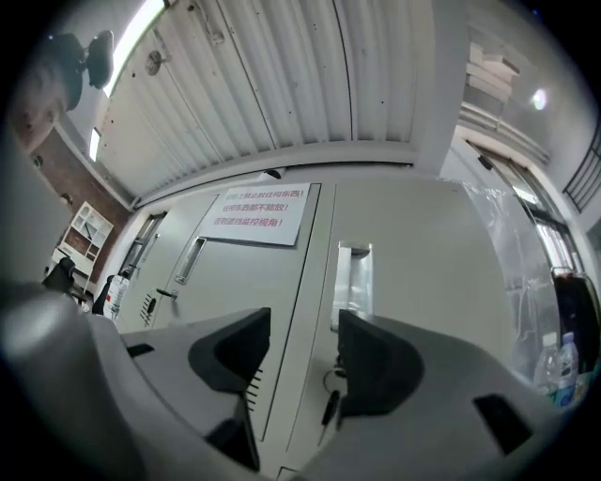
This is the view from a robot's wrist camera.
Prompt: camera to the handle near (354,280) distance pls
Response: I'd say 15.8 cm.

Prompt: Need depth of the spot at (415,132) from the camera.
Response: Estimated at 77.3 cm.

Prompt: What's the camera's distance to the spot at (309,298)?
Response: It's 16.5 cm away.

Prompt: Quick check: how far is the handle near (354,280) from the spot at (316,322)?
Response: Roughly 6.5 cm in a straight line.

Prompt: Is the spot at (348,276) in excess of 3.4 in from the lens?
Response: Yes.

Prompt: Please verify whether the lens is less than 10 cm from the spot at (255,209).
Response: No.

